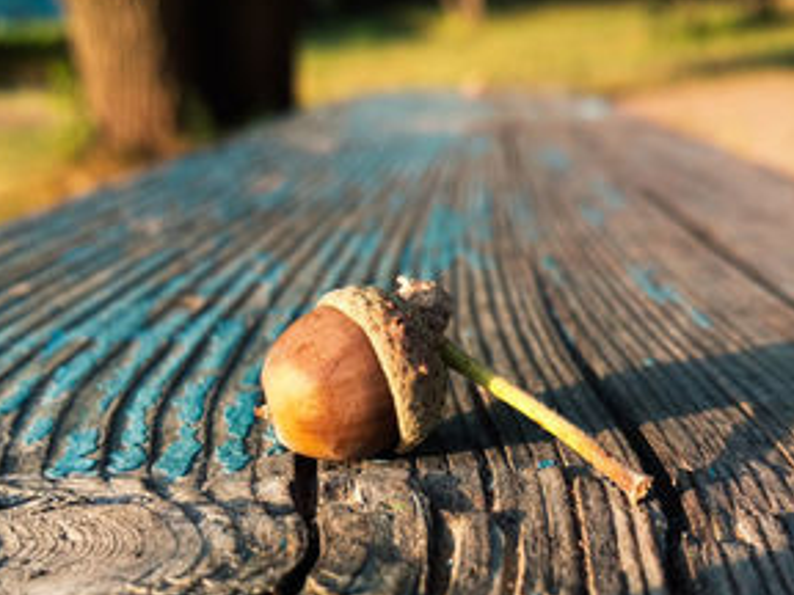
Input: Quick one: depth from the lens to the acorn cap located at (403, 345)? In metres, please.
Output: 0.147 metres
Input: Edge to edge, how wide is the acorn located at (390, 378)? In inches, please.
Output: 0.8 inches
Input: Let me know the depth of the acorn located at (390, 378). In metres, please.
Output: 0.147 metres
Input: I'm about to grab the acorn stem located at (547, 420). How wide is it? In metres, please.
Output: 0.002 metres
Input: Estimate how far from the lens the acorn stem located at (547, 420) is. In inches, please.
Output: 5.8 inches
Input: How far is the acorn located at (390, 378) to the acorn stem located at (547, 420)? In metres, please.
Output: 0.017 metres
